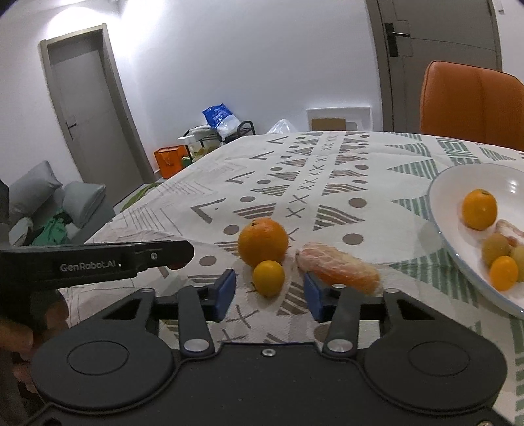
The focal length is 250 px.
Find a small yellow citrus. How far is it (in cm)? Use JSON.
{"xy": [269, 278], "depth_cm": 17.2}
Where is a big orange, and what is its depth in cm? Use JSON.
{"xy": [263, 242], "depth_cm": 19.2}
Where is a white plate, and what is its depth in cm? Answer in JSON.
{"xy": [452, 197], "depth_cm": 18.4}
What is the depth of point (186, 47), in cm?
165.0
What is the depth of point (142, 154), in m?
2.379
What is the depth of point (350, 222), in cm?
22.4
